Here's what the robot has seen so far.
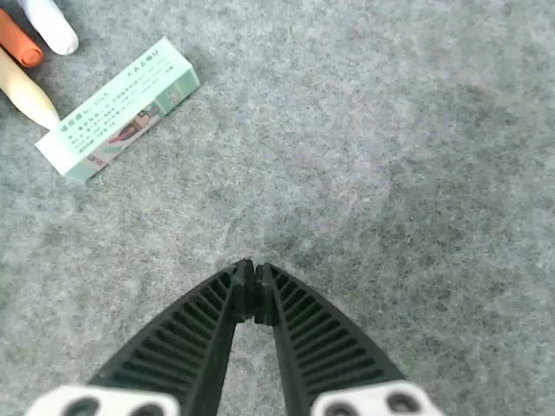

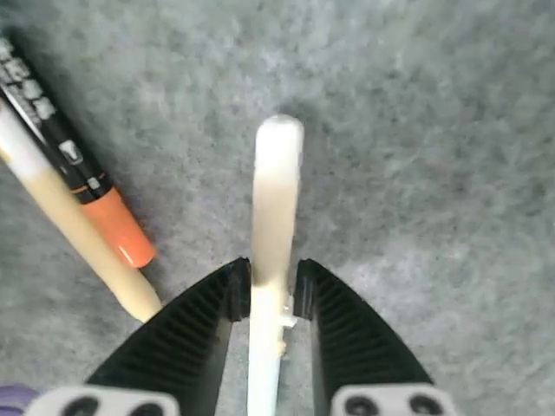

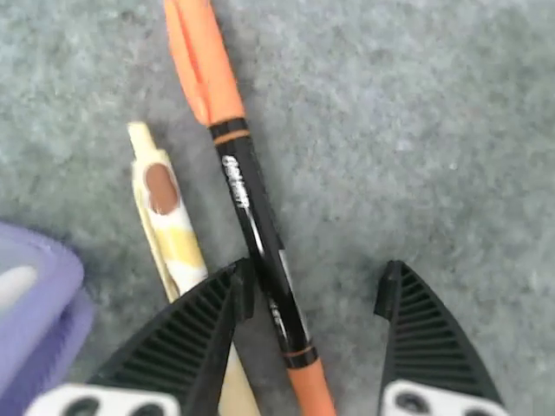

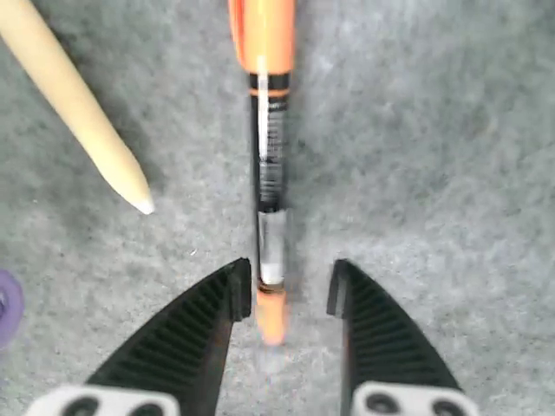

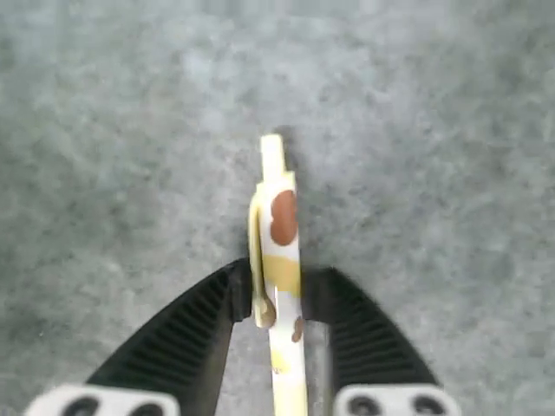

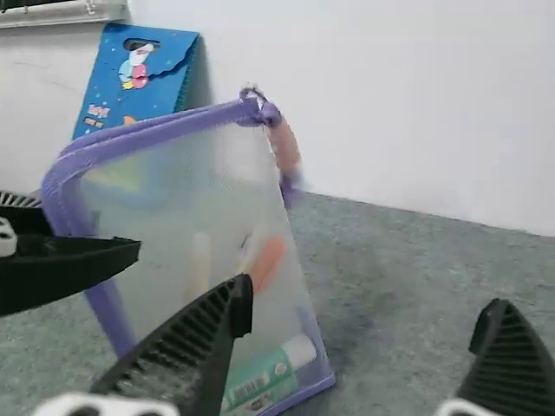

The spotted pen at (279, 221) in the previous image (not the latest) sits 112 mm from the camera.
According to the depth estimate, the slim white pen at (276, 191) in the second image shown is 104 mm from the camera.
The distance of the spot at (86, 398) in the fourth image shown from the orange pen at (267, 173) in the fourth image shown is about 72 mm.
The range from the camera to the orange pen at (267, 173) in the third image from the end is 118 mm.
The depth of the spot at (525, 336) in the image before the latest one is 133 mm.
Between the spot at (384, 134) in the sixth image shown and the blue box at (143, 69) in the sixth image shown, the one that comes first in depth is the spot at (384, 134) in the sixth image shown.
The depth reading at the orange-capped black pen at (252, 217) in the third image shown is 116 mm.
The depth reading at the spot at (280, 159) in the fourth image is 116 mm.
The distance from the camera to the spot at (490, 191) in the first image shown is 145 mm.
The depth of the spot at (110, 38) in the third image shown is 126 mm.
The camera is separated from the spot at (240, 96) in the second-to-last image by 109 mm.
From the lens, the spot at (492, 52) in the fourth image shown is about 110 mm away.
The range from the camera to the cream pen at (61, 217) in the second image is 113 mm.
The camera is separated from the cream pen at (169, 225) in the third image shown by 113 mm.
